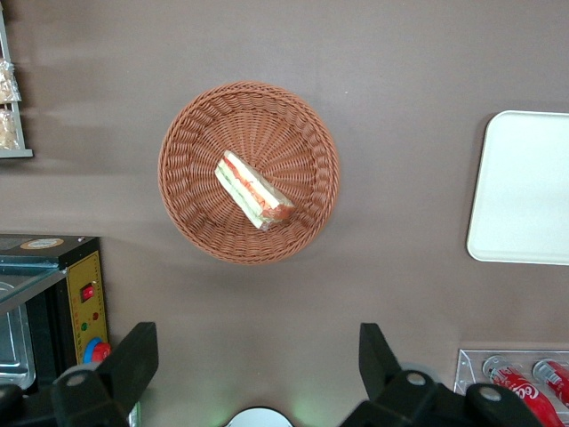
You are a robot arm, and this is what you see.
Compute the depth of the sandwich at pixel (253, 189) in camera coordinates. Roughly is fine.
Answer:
52 centimeters
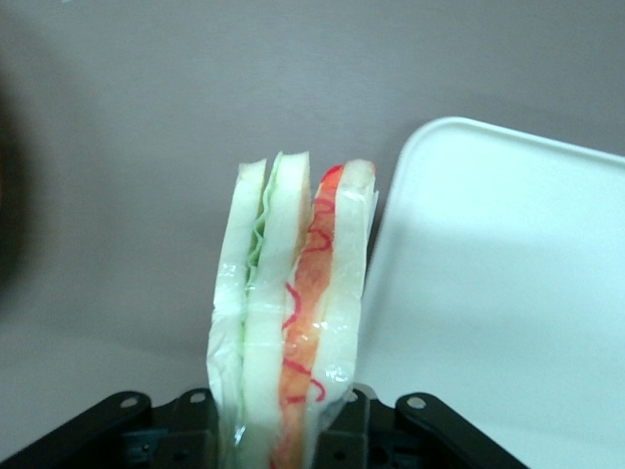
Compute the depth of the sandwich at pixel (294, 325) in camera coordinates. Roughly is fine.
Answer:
11 centimeters
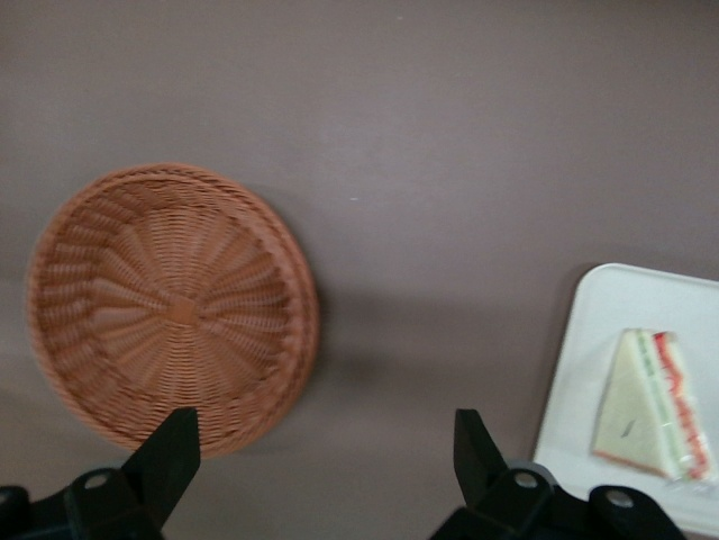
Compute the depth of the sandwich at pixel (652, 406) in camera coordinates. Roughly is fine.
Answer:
39 centimeters
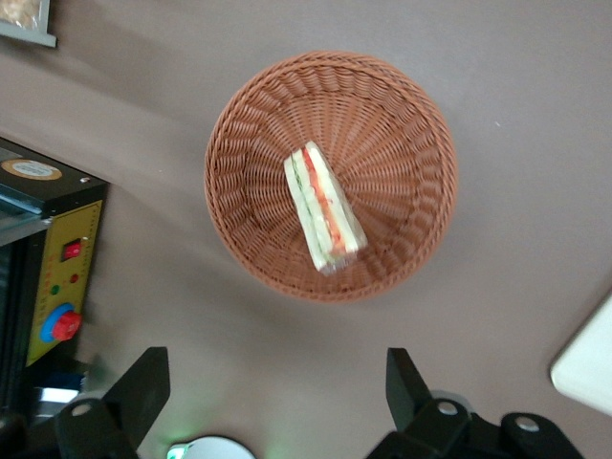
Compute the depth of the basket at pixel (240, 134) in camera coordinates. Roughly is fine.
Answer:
45 centimeters
